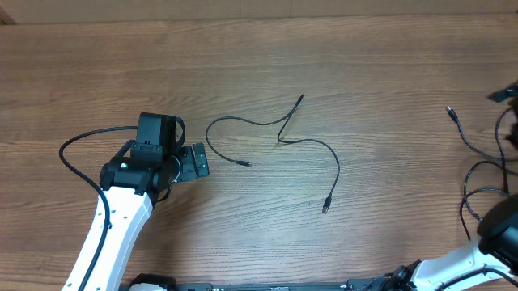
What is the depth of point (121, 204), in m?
0.488
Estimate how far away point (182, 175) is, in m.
0.702
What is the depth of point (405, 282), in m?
0.687
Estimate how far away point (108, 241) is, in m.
0.455
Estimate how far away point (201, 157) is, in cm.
72.0
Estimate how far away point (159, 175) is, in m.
0.532
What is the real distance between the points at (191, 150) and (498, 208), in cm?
50.2
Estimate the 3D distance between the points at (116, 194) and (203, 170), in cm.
23.8
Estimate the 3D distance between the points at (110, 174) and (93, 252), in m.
0.115
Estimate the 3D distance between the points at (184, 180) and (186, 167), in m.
0.025
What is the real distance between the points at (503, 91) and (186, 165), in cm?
62.9
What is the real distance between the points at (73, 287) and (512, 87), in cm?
80.5
